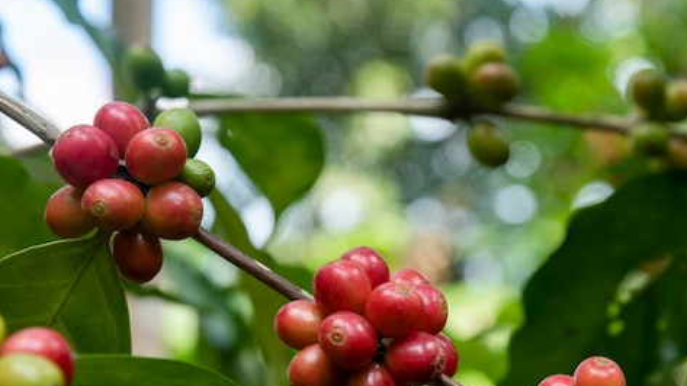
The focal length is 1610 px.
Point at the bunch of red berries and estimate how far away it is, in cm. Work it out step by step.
Location: (366, 335)
Endpoints: (282, 341), (445, 324)
Apparent size = sqrt((445 - 282)**2 + (341 - 324)**2) = 164 px
Real size ~ 3.6 cm
Distance = focal length * real size / apparent size = 1610 * 3.6 / 164 = 35.3 cm
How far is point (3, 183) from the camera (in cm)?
47.7
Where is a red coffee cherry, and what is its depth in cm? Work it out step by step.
Location: (42, 347)
Endpoints: (10, 335), (73, 360)
Apparent size = sqrt((73 - 10)**2 + (360 - 335)**2) = 68 px
Real size ~ 1.3 cm
Distance = focal length * real size / apparent size = 1610 * 1.3 / 68 = 30.8 cm
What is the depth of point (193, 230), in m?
0.366
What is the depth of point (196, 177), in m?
0.373
